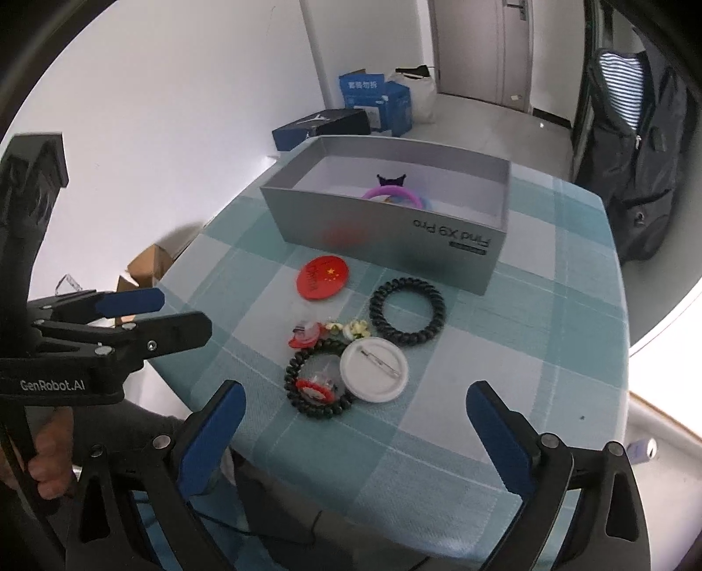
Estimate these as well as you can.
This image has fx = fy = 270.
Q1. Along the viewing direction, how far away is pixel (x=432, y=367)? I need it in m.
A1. I'd say 0.161m.

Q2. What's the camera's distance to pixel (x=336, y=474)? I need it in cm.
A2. Approximately 13.3cm.

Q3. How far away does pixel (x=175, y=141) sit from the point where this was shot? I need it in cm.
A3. 64.4cm or so.

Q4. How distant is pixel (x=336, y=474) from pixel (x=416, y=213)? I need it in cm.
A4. 15.8cm

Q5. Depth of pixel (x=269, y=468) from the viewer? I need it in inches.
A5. Somewhere near 5.5in.

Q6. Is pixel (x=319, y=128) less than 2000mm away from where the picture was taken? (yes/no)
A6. yes

